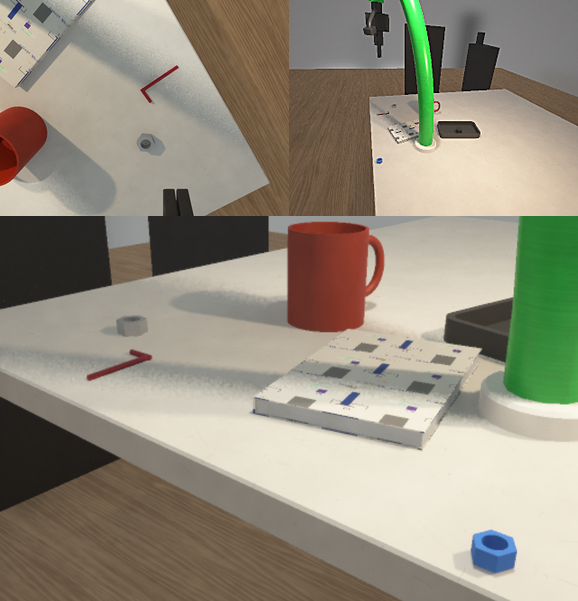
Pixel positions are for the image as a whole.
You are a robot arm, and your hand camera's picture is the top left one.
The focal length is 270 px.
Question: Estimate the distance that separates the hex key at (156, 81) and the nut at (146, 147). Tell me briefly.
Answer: About 0.108 m apart.

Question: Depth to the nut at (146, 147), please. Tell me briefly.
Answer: Somewhere near 0.434 m.

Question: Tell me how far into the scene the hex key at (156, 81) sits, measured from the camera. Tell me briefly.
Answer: Estimated at 0.406 m.

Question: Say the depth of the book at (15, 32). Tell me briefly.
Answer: Depth: 0.382 m.

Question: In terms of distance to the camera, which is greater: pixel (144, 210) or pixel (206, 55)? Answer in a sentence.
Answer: Pixel (206, 55) is further away.

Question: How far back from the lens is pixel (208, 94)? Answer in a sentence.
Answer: Pixel (208, 94) sits about 0.414 m away.

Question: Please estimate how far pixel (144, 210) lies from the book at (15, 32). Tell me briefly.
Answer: Looks like 0.350 m.

